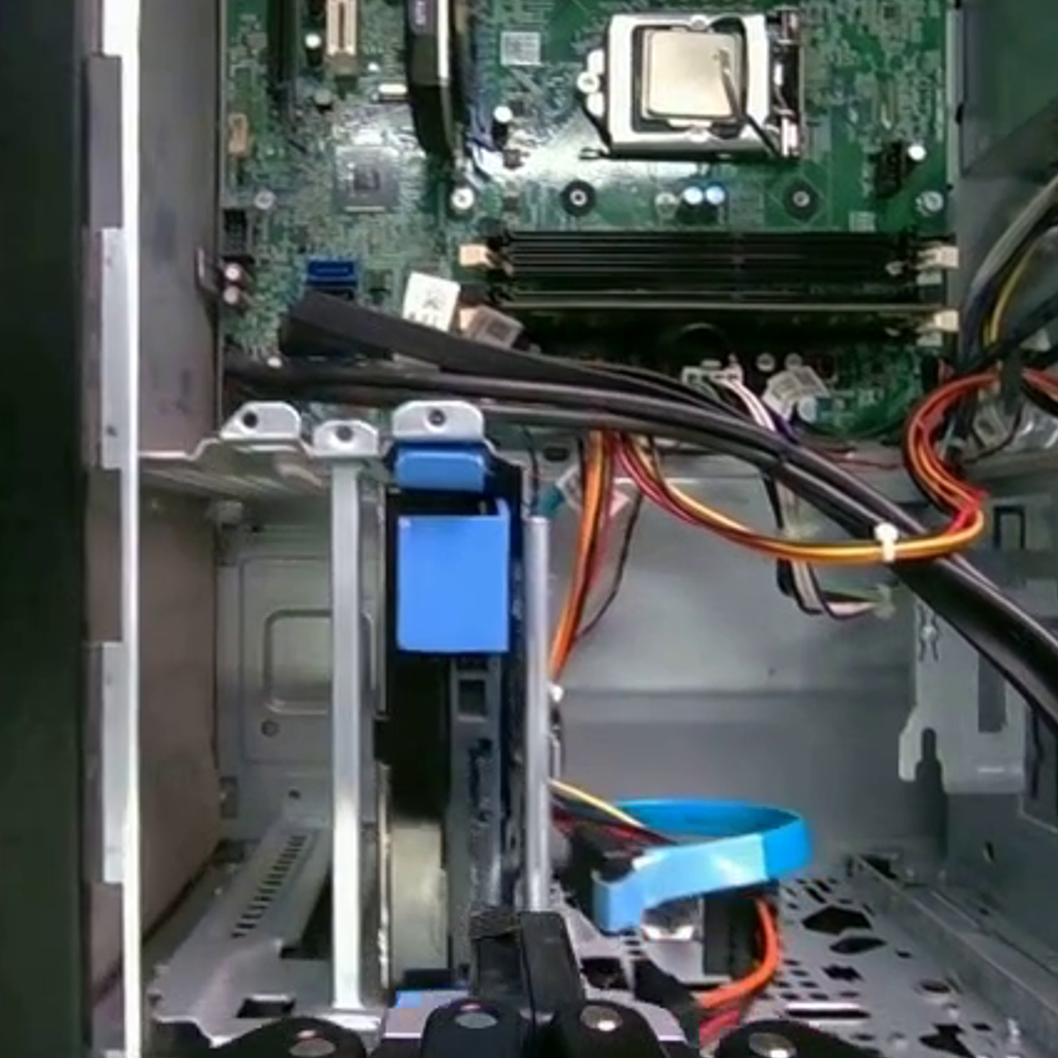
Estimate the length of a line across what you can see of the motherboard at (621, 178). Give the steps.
True size ~ 24.4 cm
Edges: (225, 169), (949, 187)
Apparent size = sqrt((949 - 225)**2 + (187 - 169)**2) = 724 px
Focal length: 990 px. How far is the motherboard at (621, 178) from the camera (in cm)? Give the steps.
Depth = focal length * true size / apparent size = 990 * 24.4 / 724 = 33.4 cm
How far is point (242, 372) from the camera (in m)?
0.300
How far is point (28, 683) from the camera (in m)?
0.174
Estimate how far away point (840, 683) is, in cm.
34.7
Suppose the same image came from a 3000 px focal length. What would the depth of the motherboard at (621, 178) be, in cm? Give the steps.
Depth = focal length * true size / apparent size = 3000 * 24.4 / 724 = 101.1 cm
